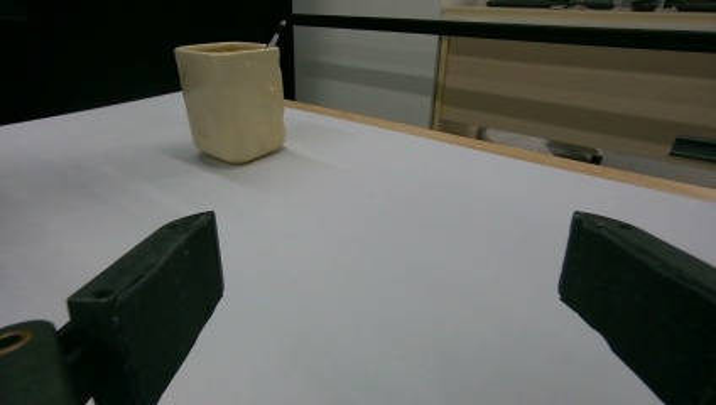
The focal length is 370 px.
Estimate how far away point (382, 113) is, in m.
1.673
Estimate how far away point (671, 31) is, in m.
0.828
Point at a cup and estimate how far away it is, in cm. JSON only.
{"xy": [230, 71], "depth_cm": 33.1}
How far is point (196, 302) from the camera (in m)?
0.081
